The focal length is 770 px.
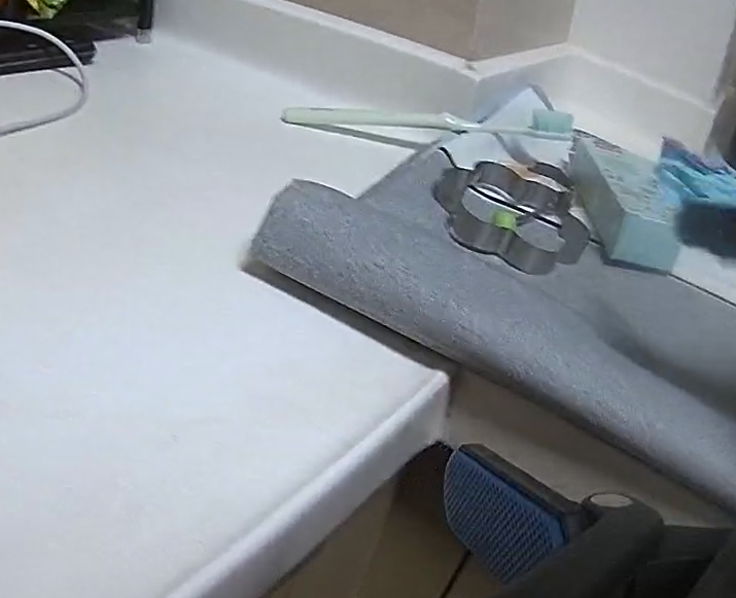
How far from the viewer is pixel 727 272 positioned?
17.36 inches

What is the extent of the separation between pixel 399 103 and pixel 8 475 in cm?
40.0

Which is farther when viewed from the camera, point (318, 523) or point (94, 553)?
point (318, 523)

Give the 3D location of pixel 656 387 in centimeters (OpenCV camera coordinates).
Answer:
(11.1, 3.4, 27.7)

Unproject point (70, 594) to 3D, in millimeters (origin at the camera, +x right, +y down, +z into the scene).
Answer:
(-76, 81, 183)

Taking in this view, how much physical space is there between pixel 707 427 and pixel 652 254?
16.3 centimetres

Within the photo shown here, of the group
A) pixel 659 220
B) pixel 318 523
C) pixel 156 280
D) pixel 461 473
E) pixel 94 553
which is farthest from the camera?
pixel 659 220

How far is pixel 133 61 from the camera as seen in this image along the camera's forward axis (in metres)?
0.56

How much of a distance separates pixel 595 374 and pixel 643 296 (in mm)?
133

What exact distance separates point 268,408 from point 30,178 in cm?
20.1

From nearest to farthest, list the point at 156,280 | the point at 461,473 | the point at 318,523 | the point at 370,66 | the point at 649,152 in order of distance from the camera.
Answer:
the point at 461,473, the point at 318,523, the point at 156,280, the point at 370,66, the point at 649,152

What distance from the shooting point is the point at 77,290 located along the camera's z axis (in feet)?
0.97

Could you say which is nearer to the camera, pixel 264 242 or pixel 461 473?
pixel 461 473

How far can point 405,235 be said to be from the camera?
1.042 feet

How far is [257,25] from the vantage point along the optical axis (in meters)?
0.57

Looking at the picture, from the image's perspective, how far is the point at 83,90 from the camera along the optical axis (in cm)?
47.9

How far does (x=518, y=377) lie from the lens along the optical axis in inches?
11.28

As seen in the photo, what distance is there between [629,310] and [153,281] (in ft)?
0.77

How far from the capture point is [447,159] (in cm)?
45.4

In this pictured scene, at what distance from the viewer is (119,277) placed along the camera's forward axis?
12.33 inches

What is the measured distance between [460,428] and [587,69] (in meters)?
0.47

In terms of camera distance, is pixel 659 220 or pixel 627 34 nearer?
pixel 659 220

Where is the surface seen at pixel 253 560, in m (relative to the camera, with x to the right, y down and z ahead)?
(-0.032, 0.078, 0.217)
